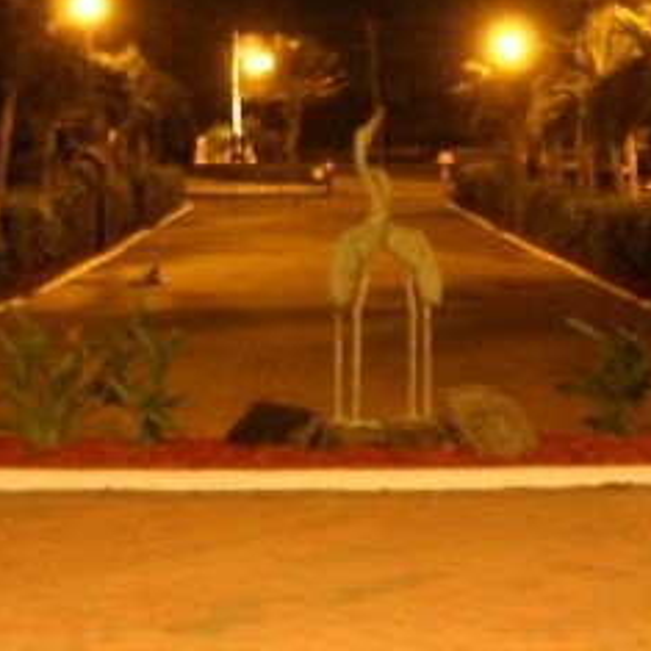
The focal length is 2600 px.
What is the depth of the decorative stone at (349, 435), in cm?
1552.3
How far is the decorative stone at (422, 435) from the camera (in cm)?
1553.1
